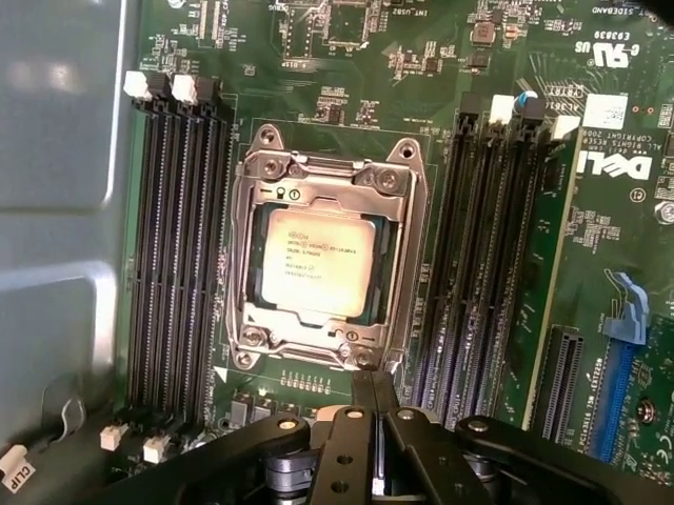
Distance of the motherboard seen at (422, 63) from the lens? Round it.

about 15 centimetres

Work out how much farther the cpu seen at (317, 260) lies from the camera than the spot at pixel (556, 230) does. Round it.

about 3 centimetres

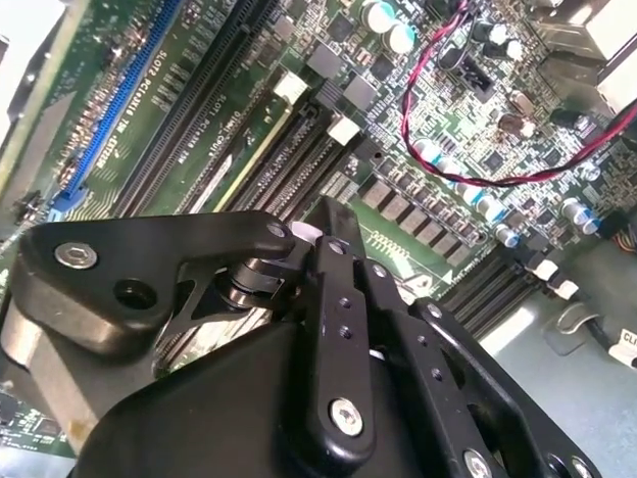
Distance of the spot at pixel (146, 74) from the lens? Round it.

about 12 centimetres

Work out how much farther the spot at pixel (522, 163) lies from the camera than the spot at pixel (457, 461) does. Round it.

about 10 centimetres

